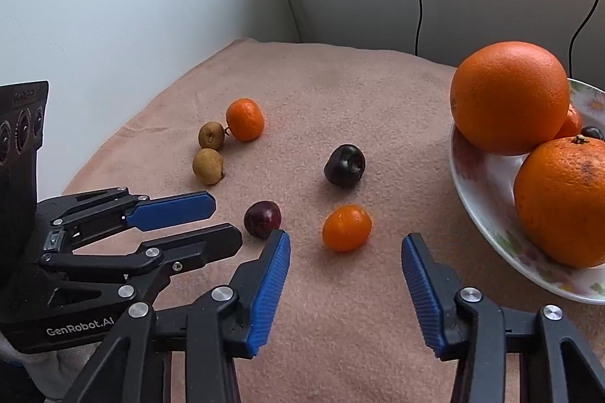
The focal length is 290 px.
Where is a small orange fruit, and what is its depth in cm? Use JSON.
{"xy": [347, 226], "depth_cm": 15.2}
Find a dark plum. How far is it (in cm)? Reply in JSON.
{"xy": [263, 215], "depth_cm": 17.0}
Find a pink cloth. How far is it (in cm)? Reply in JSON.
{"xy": [344, 396], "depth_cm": 10.4}
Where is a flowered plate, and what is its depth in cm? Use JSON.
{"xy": [483, 179], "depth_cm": 15.2}
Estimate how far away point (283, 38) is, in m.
0.526
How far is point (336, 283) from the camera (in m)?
0.150
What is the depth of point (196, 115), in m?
0.302
